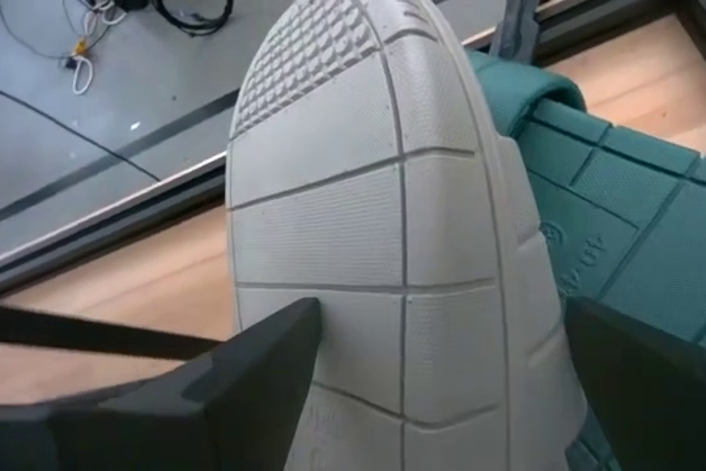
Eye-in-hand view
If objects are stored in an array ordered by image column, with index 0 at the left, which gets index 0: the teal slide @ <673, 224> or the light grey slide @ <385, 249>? the light grey slide
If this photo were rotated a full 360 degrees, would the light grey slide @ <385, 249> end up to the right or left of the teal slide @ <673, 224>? left
